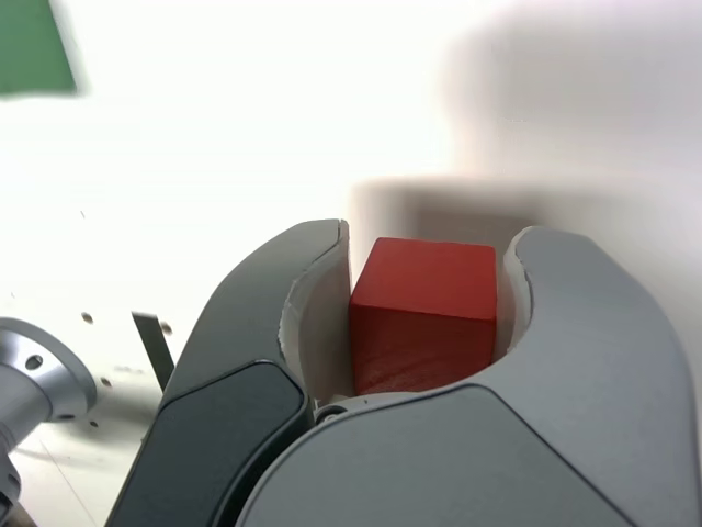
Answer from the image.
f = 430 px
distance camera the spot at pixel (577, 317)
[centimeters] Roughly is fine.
Roughly 7 cm
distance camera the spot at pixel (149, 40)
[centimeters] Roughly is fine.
Roughly 19 cm
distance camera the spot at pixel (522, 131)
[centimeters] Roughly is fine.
Roughly 17 cm
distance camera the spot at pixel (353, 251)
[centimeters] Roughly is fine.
Roughly 22 cm
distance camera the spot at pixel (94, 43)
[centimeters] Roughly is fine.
Roughly 19 cm
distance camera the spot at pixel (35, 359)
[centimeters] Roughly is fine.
Roughly 31 cm
